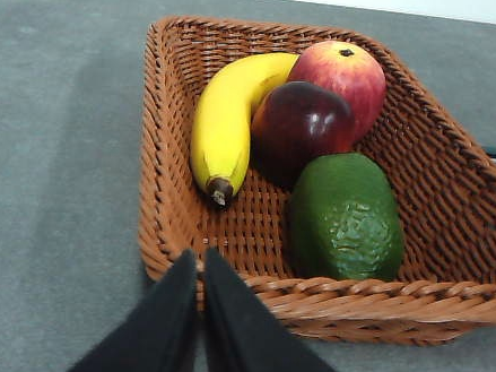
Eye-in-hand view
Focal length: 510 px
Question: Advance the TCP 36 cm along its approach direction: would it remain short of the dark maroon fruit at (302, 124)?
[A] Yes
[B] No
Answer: B

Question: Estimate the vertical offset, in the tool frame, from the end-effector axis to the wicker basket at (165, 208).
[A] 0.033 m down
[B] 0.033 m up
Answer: A

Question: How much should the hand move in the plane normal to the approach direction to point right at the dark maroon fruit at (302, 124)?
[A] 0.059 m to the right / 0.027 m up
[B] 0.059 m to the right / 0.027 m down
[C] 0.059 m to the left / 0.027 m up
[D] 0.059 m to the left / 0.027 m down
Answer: B

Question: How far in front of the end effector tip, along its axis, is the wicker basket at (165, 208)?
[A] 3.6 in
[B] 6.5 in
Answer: A

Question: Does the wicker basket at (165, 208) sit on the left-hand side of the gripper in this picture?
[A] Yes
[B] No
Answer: A

